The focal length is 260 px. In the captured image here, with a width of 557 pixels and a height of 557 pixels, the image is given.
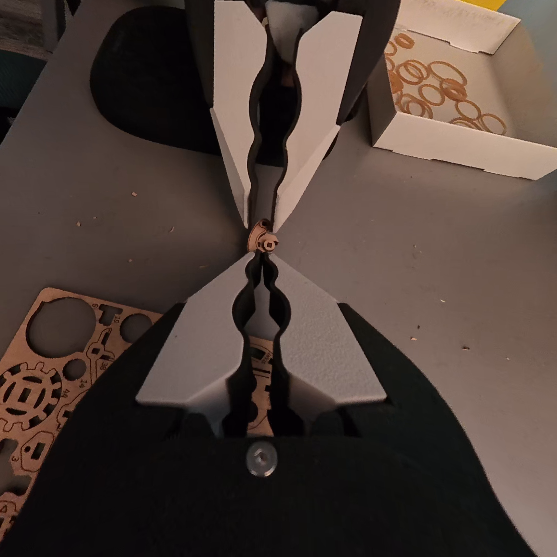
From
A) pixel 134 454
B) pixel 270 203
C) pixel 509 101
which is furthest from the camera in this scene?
pixel 509 101

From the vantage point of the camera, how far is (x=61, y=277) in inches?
5.52

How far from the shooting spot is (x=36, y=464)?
0.11 meters

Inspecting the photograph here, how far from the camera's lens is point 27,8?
106.4 cm

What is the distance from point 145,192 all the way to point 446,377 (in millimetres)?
229

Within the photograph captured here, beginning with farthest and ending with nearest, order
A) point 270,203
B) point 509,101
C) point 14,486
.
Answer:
point 509,101 → point 270,203 → point 14,486

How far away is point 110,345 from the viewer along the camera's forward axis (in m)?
0.13

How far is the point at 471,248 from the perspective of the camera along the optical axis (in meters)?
0.22

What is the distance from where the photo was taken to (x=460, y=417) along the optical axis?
168mm

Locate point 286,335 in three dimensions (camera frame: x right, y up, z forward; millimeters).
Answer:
(2, -18, 83)

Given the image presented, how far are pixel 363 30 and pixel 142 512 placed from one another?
0.564 feet

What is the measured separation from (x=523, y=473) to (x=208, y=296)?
0.21 metres

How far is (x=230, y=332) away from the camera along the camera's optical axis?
0.273ft

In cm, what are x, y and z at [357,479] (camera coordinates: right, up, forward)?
(1.4, -3.6, 4.9)

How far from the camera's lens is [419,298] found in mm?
190

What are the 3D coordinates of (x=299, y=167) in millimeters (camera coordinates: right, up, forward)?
(11, 58, 136)

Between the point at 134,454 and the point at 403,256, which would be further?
the point at 403,256

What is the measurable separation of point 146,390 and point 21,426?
0.342 ft

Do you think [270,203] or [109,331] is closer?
[109,331]

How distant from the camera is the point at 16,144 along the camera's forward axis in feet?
0.52

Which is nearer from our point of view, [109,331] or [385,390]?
[385,390]

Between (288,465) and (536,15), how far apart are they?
0.64 meters

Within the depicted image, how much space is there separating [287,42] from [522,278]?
0.781 ft
